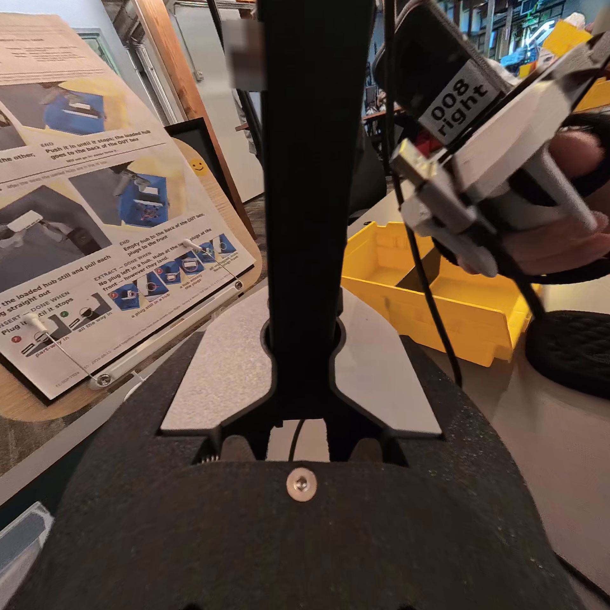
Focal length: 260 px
Between point [374, 593] and point [234, 220], the one that lies farther from the camera is point [234, 220].
Point [457, 143] has a depth from the camera of 15.5cm.
Measured from the camera, point [256, 138] is 82.7cm away.
In camera coordinates, point [65, 482] has a depth of 34.3cm.
Point [566, 510] is at a depth of 20.9cm.
